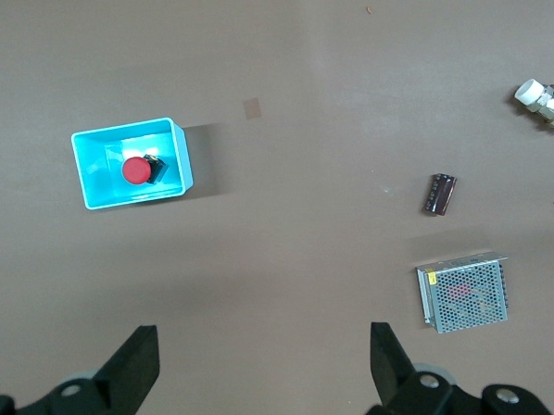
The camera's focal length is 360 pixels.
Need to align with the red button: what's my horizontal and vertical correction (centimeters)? left 20, up 7
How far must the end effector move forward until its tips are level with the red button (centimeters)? 33
